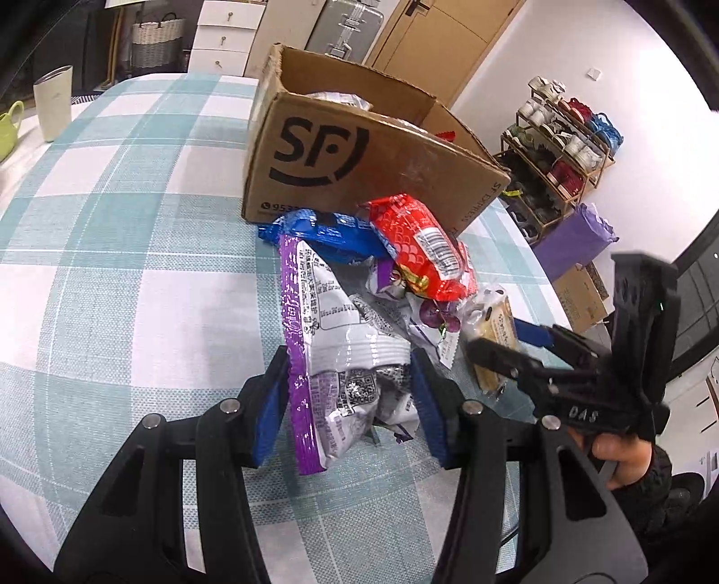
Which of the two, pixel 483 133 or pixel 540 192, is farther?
pixel 483 133

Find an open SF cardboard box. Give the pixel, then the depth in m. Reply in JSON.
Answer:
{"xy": [359, 147], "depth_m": 0.185}

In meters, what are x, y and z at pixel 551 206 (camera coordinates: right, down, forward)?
(1.500, -0.568, 1.640)

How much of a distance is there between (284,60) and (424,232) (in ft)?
0.882

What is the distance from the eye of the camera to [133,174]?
0.204m

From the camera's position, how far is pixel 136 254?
0.560 feet

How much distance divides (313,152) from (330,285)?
0.374 ft

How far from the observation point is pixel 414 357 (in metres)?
0.111

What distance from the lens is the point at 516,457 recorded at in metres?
0.062

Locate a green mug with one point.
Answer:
(9, 130)

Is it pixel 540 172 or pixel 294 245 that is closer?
pixel 294 245

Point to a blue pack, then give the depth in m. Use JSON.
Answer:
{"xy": [324, 233], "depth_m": 0.182}

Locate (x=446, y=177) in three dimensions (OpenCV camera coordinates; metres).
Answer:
(0.085, -0.095, 0.230)

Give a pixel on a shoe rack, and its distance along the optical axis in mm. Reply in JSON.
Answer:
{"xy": [566, 135], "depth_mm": 1299}

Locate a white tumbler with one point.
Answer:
[53, 107]

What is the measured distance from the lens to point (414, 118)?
0.350 m

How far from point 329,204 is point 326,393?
169 millimetres

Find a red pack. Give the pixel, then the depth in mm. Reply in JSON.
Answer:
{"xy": [417, 242], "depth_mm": 167}

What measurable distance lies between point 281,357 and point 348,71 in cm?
33.8

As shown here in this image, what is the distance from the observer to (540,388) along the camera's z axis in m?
0.124

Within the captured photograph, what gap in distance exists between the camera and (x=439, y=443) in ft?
0.228

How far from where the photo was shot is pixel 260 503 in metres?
0.119
